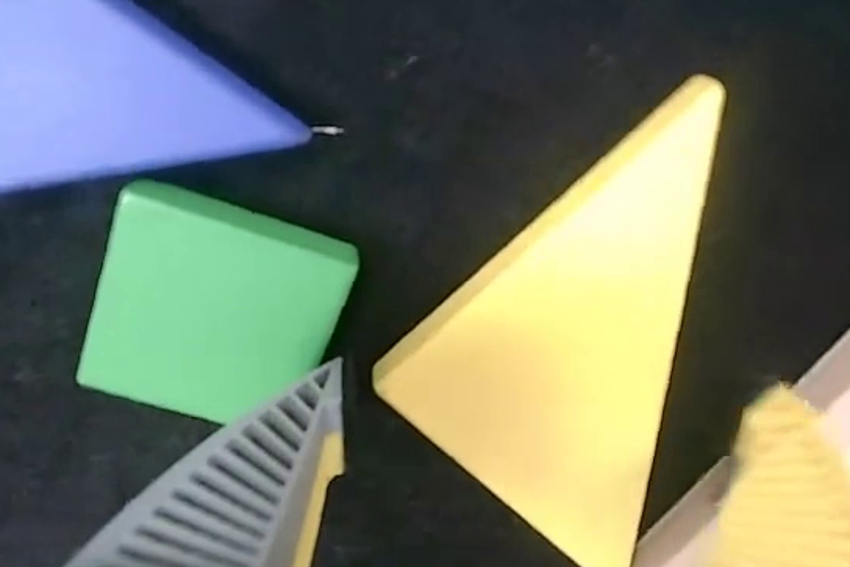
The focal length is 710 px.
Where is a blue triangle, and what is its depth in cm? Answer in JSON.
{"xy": [63, 85], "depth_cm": 9.5}
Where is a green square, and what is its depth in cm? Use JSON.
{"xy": [222, 297], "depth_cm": 11.2}
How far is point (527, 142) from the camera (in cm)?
10.8
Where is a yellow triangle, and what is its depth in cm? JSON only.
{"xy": [535, 375], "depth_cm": 12.2}
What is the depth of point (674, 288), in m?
0.117
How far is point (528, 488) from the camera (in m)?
0.130
